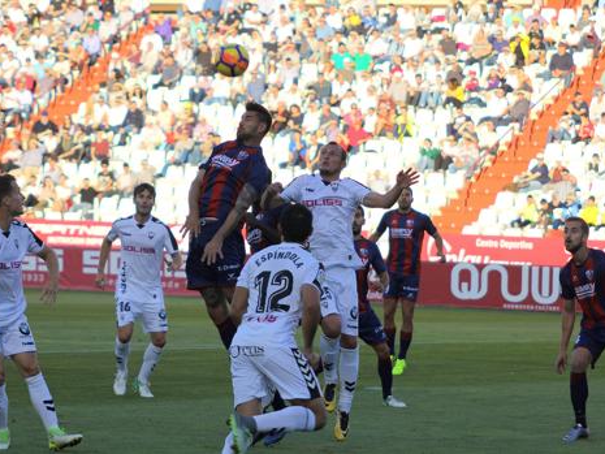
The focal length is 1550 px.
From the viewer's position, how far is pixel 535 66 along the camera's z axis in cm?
3972

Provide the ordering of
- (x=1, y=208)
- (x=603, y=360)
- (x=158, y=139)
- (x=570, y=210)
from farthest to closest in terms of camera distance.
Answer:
(x=158, y=139)
(x=570, y=210)
(x=603, y=360)
(x=1, y=208)

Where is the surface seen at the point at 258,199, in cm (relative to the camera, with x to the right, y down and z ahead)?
(-37, -23, 1289)

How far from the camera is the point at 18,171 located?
42.7 meters

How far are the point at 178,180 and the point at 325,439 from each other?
1137 inches

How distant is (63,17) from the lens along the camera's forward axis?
1887 inches

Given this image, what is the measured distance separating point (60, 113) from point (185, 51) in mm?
4168

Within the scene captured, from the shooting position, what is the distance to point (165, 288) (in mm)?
36559

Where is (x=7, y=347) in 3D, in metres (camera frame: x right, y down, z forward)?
(-2.18, 0.89, 11.43)

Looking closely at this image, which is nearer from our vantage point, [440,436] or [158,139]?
[440,436]

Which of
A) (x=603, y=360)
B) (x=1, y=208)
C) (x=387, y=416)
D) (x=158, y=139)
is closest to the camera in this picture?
(x=1, y=208)

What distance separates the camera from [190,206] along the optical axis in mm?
12724

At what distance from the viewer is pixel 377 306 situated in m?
33.2

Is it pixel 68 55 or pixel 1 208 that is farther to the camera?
pixel 68 55

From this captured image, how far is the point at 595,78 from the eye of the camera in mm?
39187

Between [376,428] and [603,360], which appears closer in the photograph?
[376,428]

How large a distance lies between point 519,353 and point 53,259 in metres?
11.1

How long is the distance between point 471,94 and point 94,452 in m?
29.4

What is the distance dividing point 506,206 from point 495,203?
1.53 ft

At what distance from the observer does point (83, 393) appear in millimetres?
15367

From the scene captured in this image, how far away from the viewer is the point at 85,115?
145ft

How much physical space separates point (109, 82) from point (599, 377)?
2886cm

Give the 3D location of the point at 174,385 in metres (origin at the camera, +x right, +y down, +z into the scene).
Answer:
(-1.35, 1.68, 16.39)
